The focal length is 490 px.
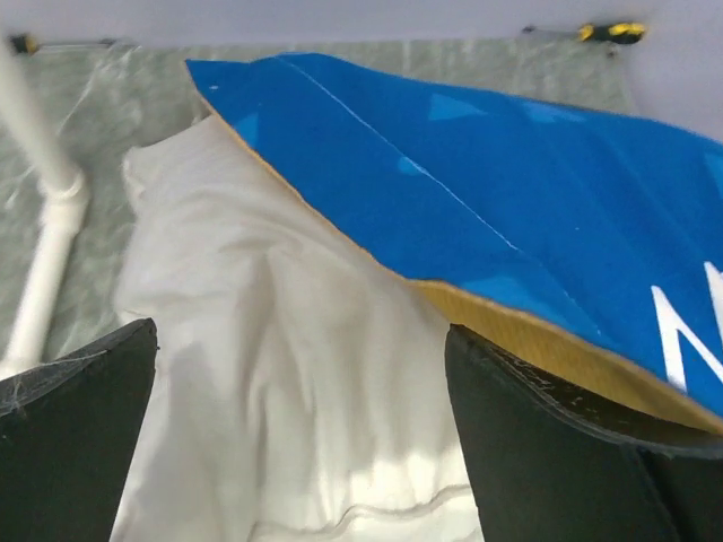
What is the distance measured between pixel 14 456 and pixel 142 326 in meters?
0.058

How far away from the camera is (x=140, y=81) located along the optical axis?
1.582 feet

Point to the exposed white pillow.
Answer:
[284,373]

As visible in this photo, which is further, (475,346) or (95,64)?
(95,64)

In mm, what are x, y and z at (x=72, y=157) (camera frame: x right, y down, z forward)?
(-275, -108, 440)

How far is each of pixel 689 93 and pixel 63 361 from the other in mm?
830

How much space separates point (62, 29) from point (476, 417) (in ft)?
1.773

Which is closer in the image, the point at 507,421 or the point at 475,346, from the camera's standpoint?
the point at 507,421

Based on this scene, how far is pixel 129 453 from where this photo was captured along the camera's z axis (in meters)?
0.121

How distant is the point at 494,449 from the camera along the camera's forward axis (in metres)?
0.109

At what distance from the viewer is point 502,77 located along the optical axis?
0.653 metres

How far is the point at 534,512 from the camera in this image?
3.53 inches

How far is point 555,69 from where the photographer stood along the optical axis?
691 millimetres

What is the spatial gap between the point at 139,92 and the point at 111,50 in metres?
0.055

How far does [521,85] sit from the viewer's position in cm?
66.0

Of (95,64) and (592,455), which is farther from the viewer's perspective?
(95,64)

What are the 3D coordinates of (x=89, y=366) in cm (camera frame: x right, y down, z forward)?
(-5.8, 2.1, 10.0)

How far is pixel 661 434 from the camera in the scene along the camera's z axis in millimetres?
73
